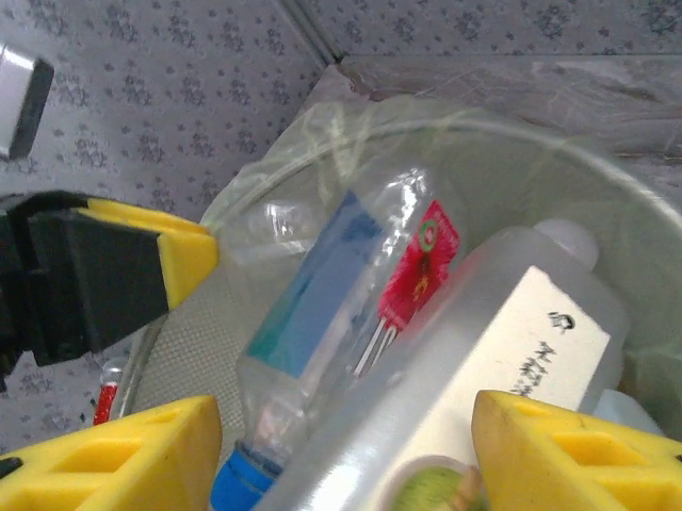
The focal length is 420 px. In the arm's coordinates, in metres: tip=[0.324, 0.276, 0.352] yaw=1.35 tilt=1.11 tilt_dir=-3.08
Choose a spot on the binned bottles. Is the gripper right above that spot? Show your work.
Binned bottles: at (320, 287)
Spot straight below the gripper: (409, 437)
Gap right in the picture ≈ -0.037 m
Gap up in the picture ≈ 0.064 m
Picture right, in the arm's axes = (cos(yaw), sin(yaw)) = (cos(1.35), sin(1.35)) = (0.219, 0.976)
Picture up, in the arm's axes = (-sin(yaw), cos(yaw)) = (-0.976, 0.219)
Move = gap right * picture right + gap up * picture up = -0.037 * (0.219, 0.976) + 0.064 * (-0.976, 0.219) = (-0.071, -0.022) m
Target = tip + move = (0.324, 0.276) + (-0.071, -0.022) = (0.253, 0.254) m
Length of the move = sqrt((-0.071)^2 + (-0.022)^2) = 0.074 m
Lined up (within 0.02 m)? 0.074 >= 0.02, so no
